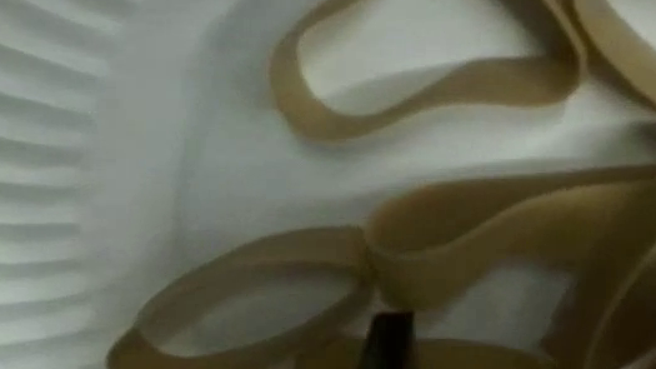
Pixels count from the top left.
From the viewpoint of this photo, the white plate seen at (5, 223) is 18.8 cm away.
From the viewpoint of this photo, the point at (560, 263) is 15.9 cm away.
From the viewpoint of this photo, the point at (188, 139) is 17.2 cm away.
From the viewpoint of this photo, the point at (489, 41) is 15.1 cm away.
From the viewpoint of this photo, the point at (652, 190) is 14.6 cm away.
From the viewpoint of this photo, the point at (179, 274) is 18.5 cm away.
The camera is separated from the point at (341, 198) by 17.0 cm.
